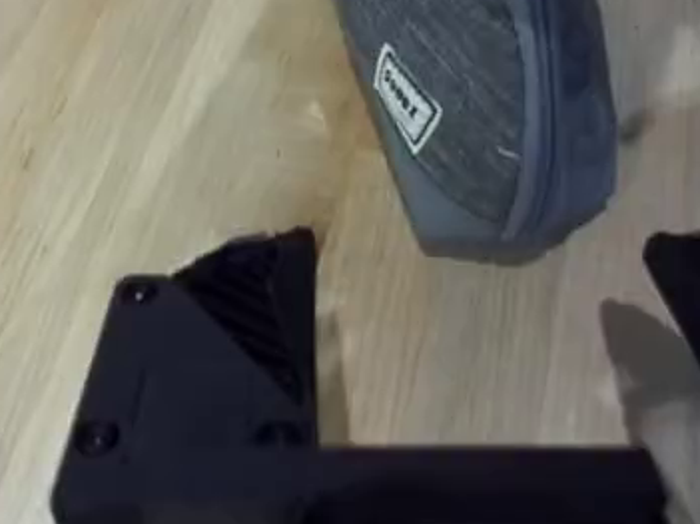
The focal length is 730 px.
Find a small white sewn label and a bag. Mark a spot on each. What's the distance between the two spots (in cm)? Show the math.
Small white sewn label: at (405, 96), depth ≈ 24.4 cm
Bag: at (453, 46), depth ≈ 22.8 cm
Gap across the image ≈ 1.9 cm
Depth gap = 24.4 − 22.8 = 1.6 cm
Straight-line distance = √(gap across the image² + depth gap²) = √(1.9² + 1.6²) = 2.5 cm
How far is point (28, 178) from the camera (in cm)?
32.8
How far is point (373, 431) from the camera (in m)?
0.255
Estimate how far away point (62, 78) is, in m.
0.353
